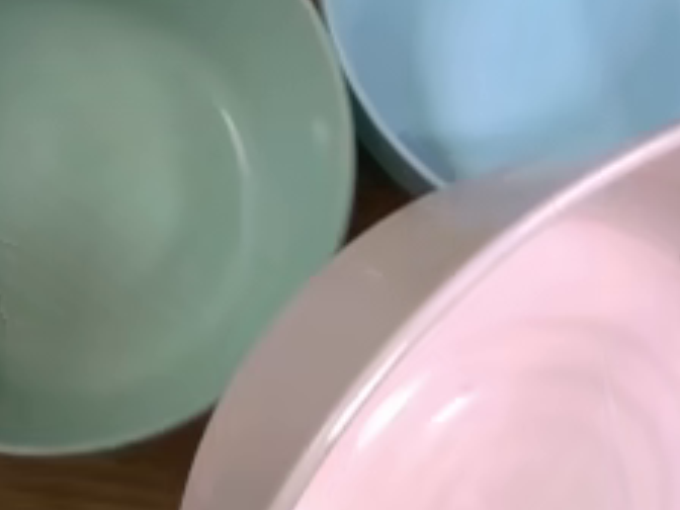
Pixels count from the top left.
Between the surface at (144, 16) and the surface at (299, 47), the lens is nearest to the surface at (299, 47).
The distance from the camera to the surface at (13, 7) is twenty-three centimetres.
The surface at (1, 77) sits twenty-three centimetres from the camera.
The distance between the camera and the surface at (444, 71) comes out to twenty-five centimetres.
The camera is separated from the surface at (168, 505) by twenty-two centimetres.
